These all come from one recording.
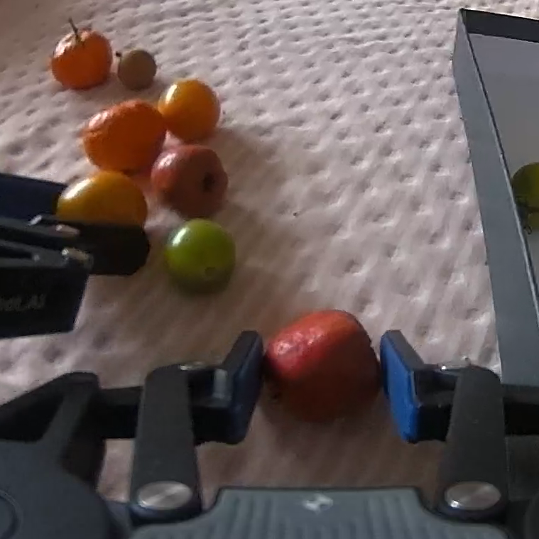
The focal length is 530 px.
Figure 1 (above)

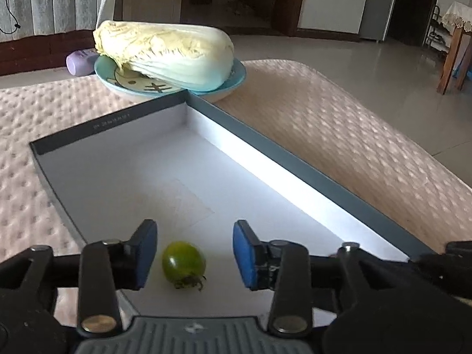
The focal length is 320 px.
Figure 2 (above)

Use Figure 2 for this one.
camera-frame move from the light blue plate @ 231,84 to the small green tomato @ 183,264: 5.2 cm to the left, 15.1 cm down and 22.1 cm back
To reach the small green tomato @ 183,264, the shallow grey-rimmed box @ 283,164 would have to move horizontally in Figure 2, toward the left.
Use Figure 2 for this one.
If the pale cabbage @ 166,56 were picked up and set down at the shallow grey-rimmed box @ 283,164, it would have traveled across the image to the right.
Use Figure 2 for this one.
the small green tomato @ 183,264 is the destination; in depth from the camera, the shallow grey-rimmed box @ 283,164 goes closer
